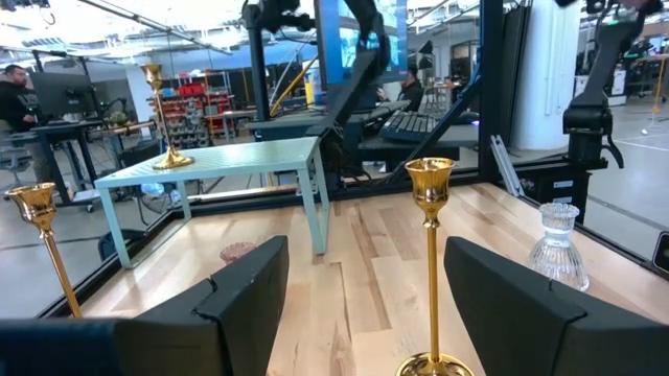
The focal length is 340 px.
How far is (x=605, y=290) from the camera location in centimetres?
39.5

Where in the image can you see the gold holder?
(431, 277)

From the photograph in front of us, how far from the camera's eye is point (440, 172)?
208 mm

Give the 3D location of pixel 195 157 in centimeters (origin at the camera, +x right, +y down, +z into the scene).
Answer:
(-26.1, -6.2, 62.2)

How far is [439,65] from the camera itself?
3623 mm

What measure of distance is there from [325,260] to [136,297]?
0.285 meters

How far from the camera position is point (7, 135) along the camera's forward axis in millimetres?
3048

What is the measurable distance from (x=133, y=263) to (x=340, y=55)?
61.8 cm

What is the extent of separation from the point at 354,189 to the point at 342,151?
4.10 inches

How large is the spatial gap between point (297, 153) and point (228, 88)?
3354 mm

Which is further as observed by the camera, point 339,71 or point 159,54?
point 159,54

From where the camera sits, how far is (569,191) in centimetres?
83.3

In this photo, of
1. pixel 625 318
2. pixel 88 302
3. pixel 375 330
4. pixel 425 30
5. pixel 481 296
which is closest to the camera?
pixel 625 318

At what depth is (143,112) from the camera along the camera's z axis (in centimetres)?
373.7

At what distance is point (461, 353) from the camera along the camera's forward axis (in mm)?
336

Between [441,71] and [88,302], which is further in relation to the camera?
[441,71]

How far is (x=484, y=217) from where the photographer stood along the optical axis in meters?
0.611

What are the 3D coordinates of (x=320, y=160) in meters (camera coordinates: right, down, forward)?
(-0.036, -0.064, 0.709)
